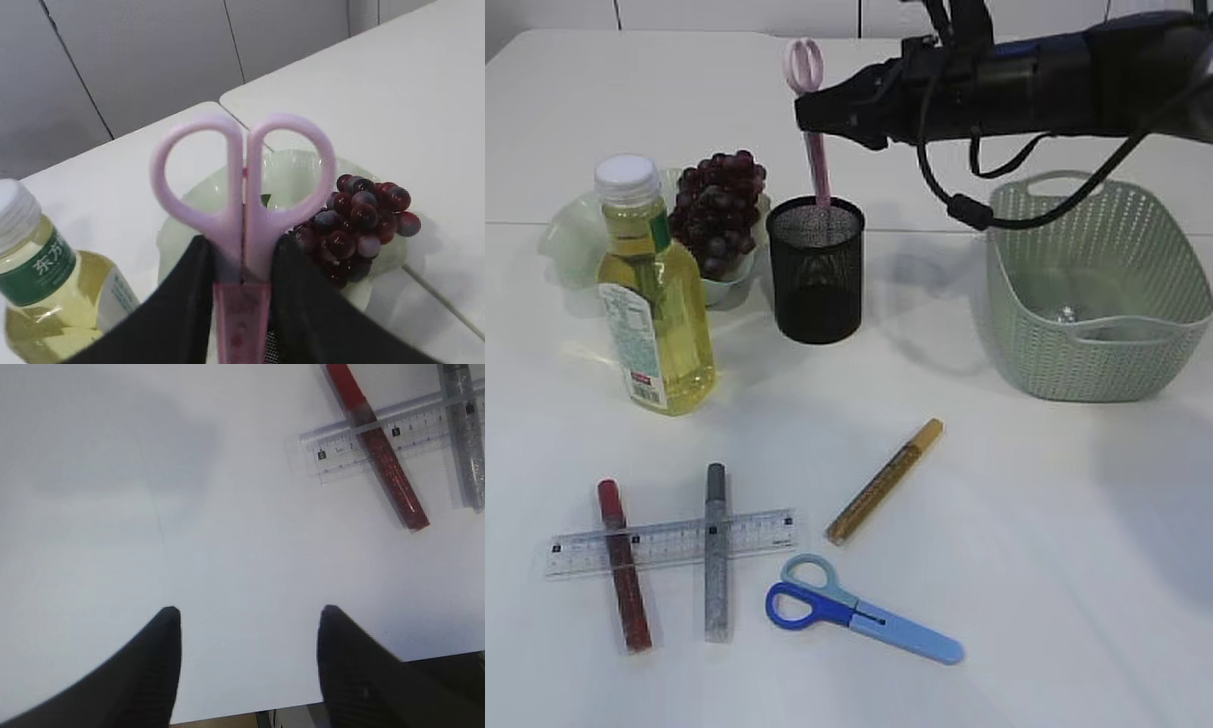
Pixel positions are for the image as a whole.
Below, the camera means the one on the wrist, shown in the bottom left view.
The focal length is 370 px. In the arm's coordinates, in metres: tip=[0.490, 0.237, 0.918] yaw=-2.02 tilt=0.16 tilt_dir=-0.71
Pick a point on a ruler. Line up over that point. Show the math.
Ruler: pixel (379, 435)
Going straight down, the gripper lands at: (238, 532)
Gap right in the image: about 0.090 m
Gap up in the image: about 0.068 m
Image right, in the arm's axes = (cos(yaw), sin(yaw)) = (cos(-2.02), sin(-2.02)) = (-0.434, -0.901)
Image up, in the arm's axes = (-sin(yaw), cos(yaw)) = (0.901, -0.434)
Move = gap right * image right + gap up * image up = 0.090 * (-0.434, -0.901) + 0.068 * (0.901, -0.434) = (0.022, -0.111) m
Target = tip + move = (0.490, 0.237) + (0.022, -0.111) = (0.512, 0.126) m
Distance to move = sqrt(0.022^2 + (-0.111)^2) = 0.113 m
Lined up to begin with (within 0.02 m)? 0.113 >= 0.02, so no
